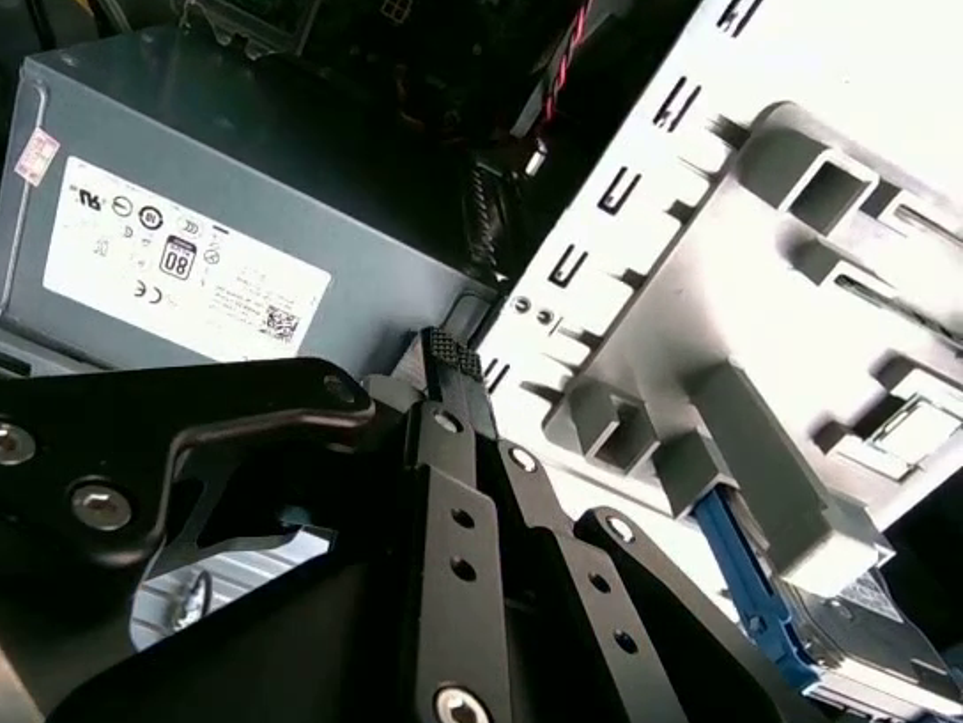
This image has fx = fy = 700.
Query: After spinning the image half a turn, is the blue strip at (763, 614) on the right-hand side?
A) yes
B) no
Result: B
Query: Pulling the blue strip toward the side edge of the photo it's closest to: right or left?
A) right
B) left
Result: A
